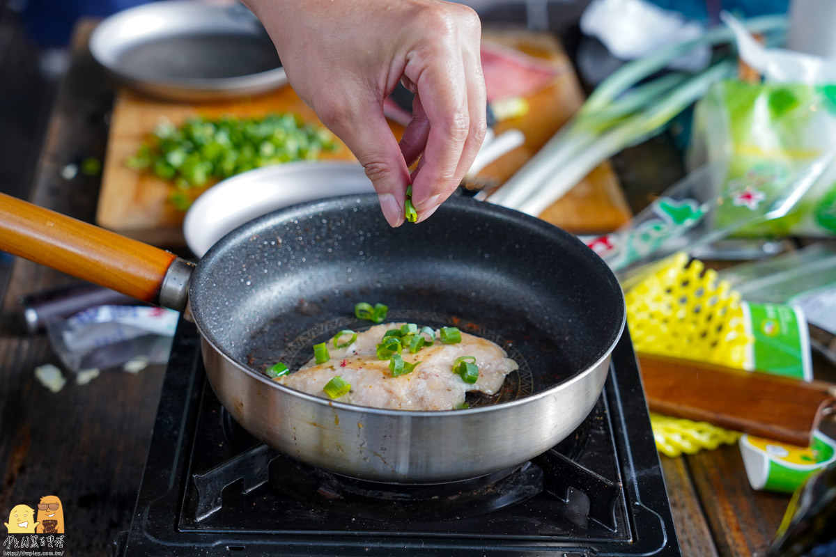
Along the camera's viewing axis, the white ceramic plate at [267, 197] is 0.713 meters out.
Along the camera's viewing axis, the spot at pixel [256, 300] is 0.564 meters out.
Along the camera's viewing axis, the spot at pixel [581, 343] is 0.546 meters out.
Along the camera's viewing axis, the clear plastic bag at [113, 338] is 0.619 meters out.
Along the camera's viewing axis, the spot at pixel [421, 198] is 0.504 meters out.
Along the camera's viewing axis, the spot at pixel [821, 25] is 0.762 meters out.
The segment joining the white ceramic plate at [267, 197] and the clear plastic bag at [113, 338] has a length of 0.147 meters.
